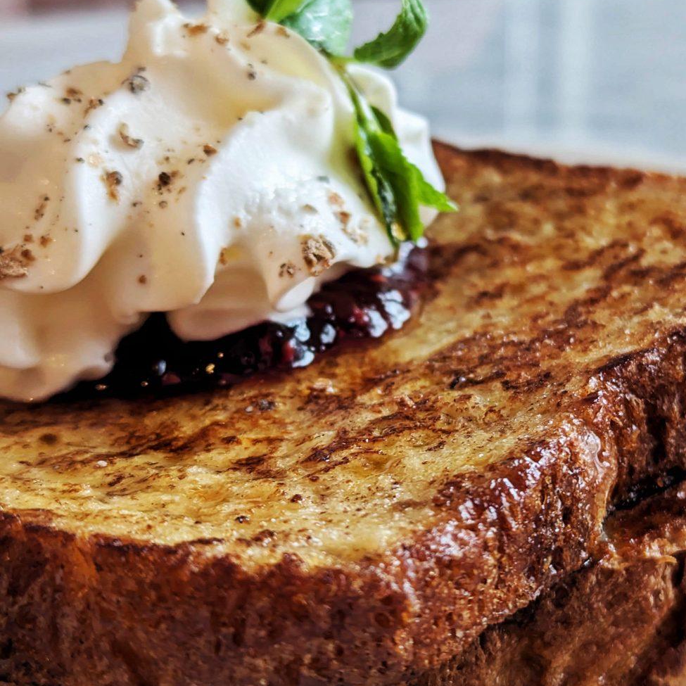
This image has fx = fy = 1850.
I'd like to know the distance between the dark berry compote at pixel (x=266, y=338) and the green herb garnish at pixel (x=326, y=22).
[A] 2.7cm
[B] 4.6cm
Answer: B
